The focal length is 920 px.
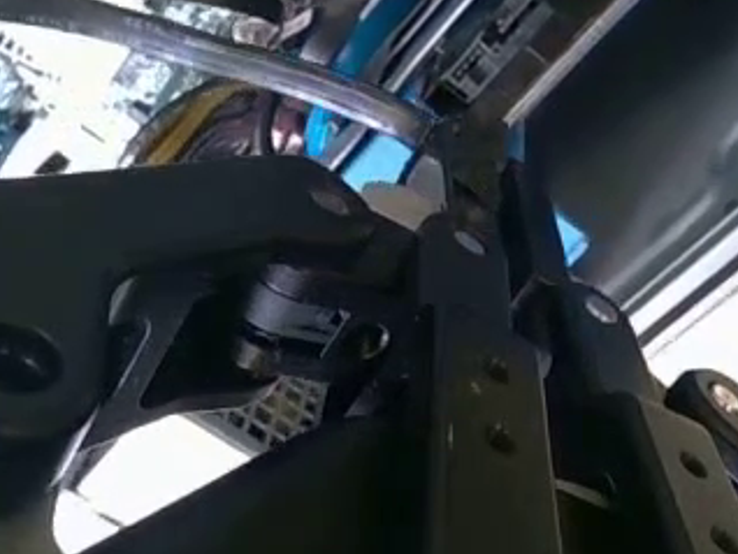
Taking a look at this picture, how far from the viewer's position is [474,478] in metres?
0.077

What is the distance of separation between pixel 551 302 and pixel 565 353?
1.1 centimetres

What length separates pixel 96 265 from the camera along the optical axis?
8.4 cm

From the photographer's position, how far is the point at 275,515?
75 millimetres

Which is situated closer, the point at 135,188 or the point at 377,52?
the point at 135,188

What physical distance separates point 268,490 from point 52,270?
26 millimetres

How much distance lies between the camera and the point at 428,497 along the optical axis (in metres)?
0.074

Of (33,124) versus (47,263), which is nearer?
(47,263)

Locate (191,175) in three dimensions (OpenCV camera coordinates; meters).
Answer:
(-0.019, -0.011, 0.101)

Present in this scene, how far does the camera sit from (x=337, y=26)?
22.5cm

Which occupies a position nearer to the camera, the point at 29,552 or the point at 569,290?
the point at 29,552

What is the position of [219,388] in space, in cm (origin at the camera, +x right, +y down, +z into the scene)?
(-1.6, 1.2, 10.3)

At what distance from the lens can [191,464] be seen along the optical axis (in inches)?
9.35

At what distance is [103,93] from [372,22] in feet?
0.497

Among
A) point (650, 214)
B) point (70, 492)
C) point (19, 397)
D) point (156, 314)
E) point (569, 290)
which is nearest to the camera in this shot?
point (19, 397)

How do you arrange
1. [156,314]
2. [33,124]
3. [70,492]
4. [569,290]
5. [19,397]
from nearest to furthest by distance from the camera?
[19,397], [156,314], [569,290], [70,492], [33,124]

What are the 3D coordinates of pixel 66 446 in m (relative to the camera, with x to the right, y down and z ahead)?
(-0.022, 0.012, 0.071)

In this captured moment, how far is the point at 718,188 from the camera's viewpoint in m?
0.198

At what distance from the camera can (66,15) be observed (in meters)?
0.145

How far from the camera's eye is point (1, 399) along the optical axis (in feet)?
0.227

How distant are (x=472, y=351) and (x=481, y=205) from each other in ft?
0.141

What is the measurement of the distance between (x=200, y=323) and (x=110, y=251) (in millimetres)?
19
